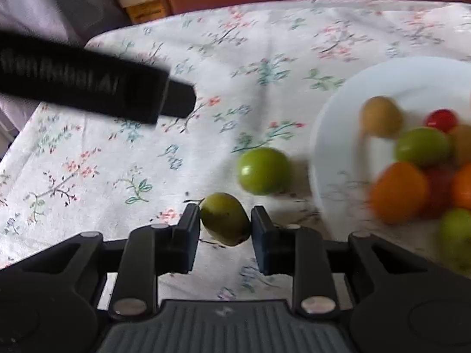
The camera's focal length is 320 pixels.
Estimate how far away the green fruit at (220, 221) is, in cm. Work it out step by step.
Real size ≈ 1.8 cm
Opposite edges: (207, 229), (243, 209)
Size in pixels = √((243 − 207)² + (229 − 209)²) = 41 px
Depth = focal length × real size / size in pixels = 320 × 1.8 / 41 = 14.0 cm
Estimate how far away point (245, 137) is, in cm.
22.9
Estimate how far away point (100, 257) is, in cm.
8.3
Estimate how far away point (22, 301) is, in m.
0.05
